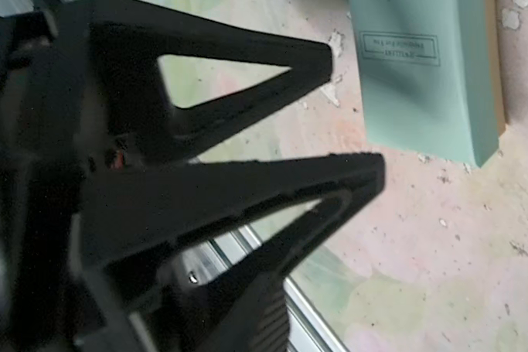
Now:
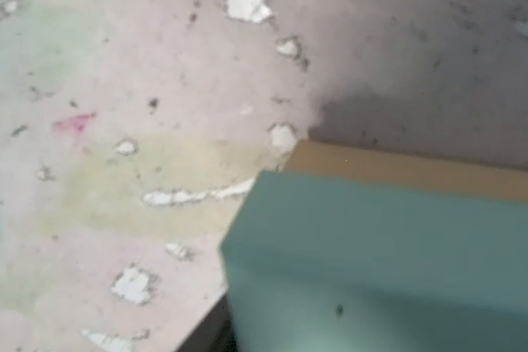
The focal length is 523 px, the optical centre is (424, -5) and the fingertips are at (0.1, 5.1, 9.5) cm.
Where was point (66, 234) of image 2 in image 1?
[311, 15]
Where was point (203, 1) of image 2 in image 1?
out of view
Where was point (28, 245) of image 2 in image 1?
[298, 25]
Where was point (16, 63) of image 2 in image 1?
out of view
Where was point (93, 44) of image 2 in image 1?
out of view
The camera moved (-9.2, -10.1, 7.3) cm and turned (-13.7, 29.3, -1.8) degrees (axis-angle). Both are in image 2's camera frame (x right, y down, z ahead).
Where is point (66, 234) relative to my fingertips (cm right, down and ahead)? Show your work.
Same point in image 1: (311, 15)
Lens distortion: small
Corrected for the turn = (311, 15) rotated by (13.7, -29.3, 1.8) degrees = (-47, -138)
Shift in y = -138 - 234 = -372 px
Pixels from centre = -138 - (-5) = -133 px
Depth = (focal length · move down - pixels from centre · move ahead) / shift = (523 · (-10.1) - (-133) · 7.3) / (-372) = (-5282.3 - (-970.9)) / (-372) = -4311.4 / (-372) = 11.6 cm
Right of the camera ≈ -8.0 cm
Down from the camera ≈ 4.9 cm
Offset = (right, down, depth) - fingertips = (-8.0, 4.9, 11.6) - (0.1, 5.1, 9.5) = (-8.1, -0.2, 2.1) cm
Between the fingers? no
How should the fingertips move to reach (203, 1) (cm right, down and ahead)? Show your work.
Same point in image 1: out of view, so can't triangulate
Depth ≈ 9.1 cm
Right of the camera = (x - centre x) · depth / focal length = (203 - 424) · 9.1 / 523 = -3.8 cm
Down from the camera = (y - centre y) · depth / focal length = (1 - (-5)) · 9.1 / 523 = 0.1 cm
Offset = (right, down, depth) - fingertips = (-3.8, 0.1, 9.1) - (0.1, 5.1, 9.5) = (-3.9, -5.0, -0.4) cm
Between the fingers? no
